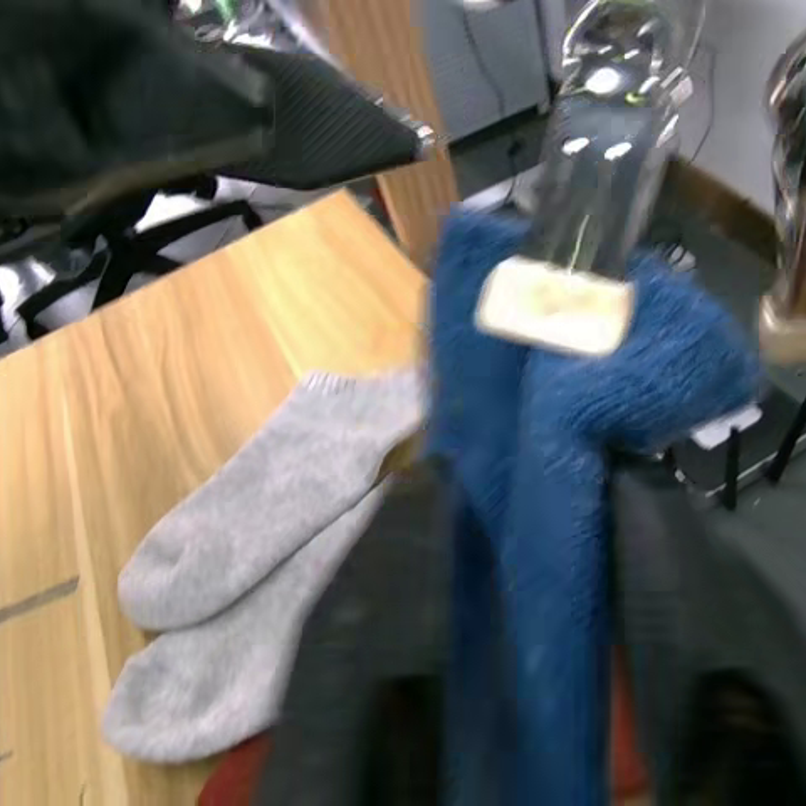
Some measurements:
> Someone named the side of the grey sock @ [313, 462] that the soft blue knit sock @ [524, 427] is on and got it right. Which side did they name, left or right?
right
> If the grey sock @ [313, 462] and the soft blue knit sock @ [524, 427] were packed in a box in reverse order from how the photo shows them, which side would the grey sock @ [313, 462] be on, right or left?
right
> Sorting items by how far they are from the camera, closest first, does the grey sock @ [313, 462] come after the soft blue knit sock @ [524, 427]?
yes
